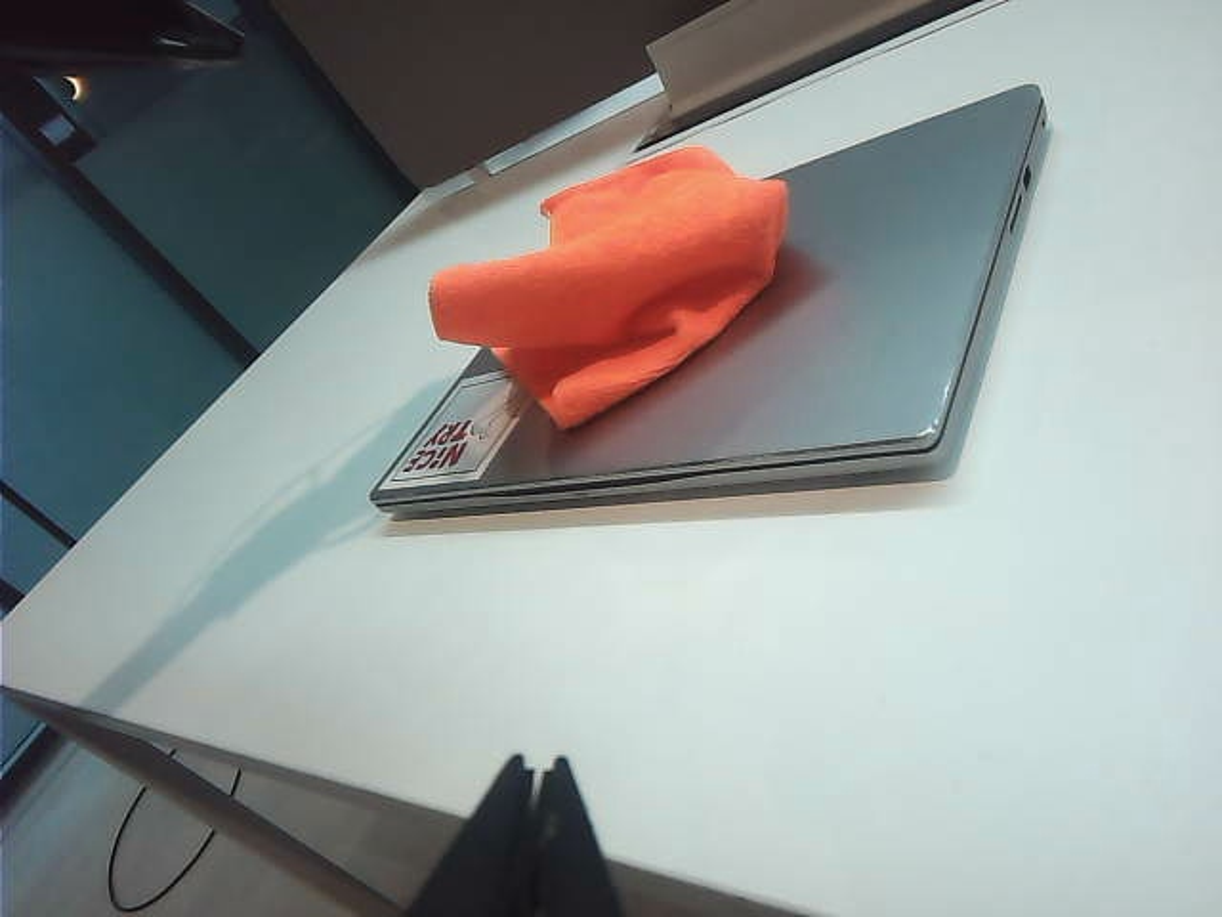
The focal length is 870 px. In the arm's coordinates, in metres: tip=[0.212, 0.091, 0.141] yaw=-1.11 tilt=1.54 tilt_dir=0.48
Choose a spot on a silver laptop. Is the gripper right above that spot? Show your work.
Silver laptop: at (842, 381)
Going straight down, the gripper lands: below the image
Error right in the image ≈ 0.038 m
Error up in the image ≈ 0.218 m
Image right, in the arm's axes = (cos(yaw), sin(yaw)) = (cos(-1.11), sin(-1.11)) = (0.445, -0.896)
Image up, in the arm's axes = (-sin(yaw), cos(yaw)) = (0.896, 0.445)
Move = error right × image right + error up × image up = 0.038 × (0.445, -0.896) + 0.218 × (0.896, 0.445) = (0.212, 0.063) m
New position = tip + move = (0.212, 0.091) + (0.212, 0.063) = (0.424, 0.154) m
Distance to move = √(0.212² + 0.063²) = 0.221 m
Lined up (within 0.02 m)? 0.221 ≥ 0.02, so no
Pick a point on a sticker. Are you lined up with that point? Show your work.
Sticker: at (455, 447)
Going straight down, the gripper lands: below the image
Error right in the image ≈ -0.159 m
Error up in the image ≈ 0.321 m
Image right, in the arm's axes = (cos(yaw), sin(yaw)) = (cos(-1.11), sin(-1.11)) = (0.445, -0.896)
Image up, in the arm's axes = (-sin(yaw), cos(yaw)) = (0.896, 0.445)
Move = error right × image right + error up × image up = -0.159 × (0.445, -0.896) + 0.321 × (0.896, 0.445) = (0.217, 0.285) m
New position = tip + move = (0.212, 0.091) + (0.217, 0.285) = (0.429, 0.376) m
Distance to move = √(0.217² + 0.285²) = 0.358 m
Lined up (within 0.02 m)? 0.358 ≥ 0.02, so no
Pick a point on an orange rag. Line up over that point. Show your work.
Orange rag: at (663, 247)
Going straight down, the gripper lands: below the image
Error right in the image ≈ -0.008 m
Error up in the image ≈ 0.297 m
Image right, in the arm's axes = (cos(yaw), sin(yaw)) = (cos(-1.11), sin(-1.11)) = (0.445, -0.896)
Image up, in the arm's axes = (-sin(yaw), cos(yaw)) = (0.896, 0.445)
Move = error right × image right + error up × image up = -0.008 × (0.445, -0.896) + 0.297 × (0.896, 0.445) = (0.263, 0.139) m
New position = tip + move = (0.212, 0.091) + (0.263, 0.139) = (0.475, 0.230) m
Distance to move = √(0.263² + 0.139²) = 0.297 m
Lined up already (within 0.02 m)? 0.297 ≥ 0.02, so no
